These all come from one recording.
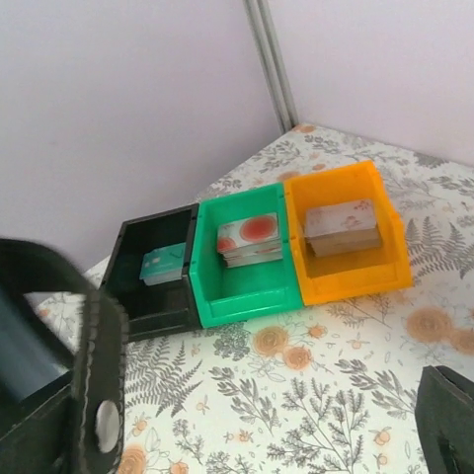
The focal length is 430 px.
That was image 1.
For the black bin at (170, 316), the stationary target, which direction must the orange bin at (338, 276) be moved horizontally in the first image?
left

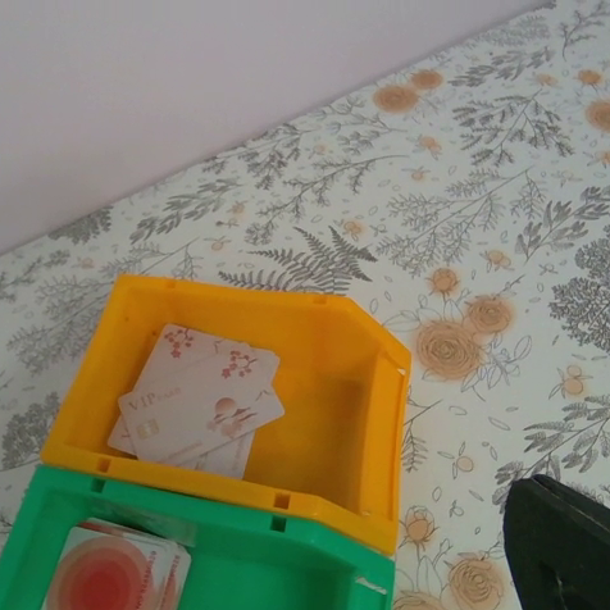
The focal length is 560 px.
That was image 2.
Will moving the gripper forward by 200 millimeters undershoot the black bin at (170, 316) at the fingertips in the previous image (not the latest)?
yes

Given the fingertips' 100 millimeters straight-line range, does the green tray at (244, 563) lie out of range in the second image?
yes

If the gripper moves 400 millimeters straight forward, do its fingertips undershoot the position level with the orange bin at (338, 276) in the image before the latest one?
no

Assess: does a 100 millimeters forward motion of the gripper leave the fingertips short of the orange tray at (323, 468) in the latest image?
yes

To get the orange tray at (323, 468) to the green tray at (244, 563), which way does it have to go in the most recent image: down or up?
down

